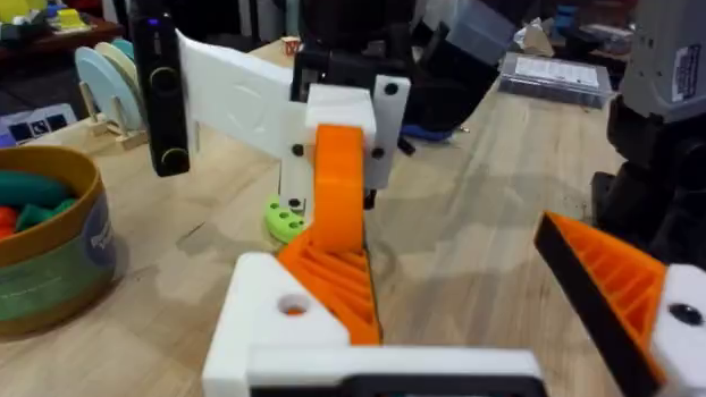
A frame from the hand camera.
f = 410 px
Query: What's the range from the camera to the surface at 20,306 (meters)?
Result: 0.292
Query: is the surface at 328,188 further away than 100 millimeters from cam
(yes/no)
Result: yes
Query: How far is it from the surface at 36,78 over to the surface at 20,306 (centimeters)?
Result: 148.3
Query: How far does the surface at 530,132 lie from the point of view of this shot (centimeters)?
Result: 66.8
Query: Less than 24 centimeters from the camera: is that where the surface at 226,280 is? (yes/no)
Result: no
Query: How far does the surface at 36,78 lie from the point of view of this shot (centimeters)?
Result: 140.9
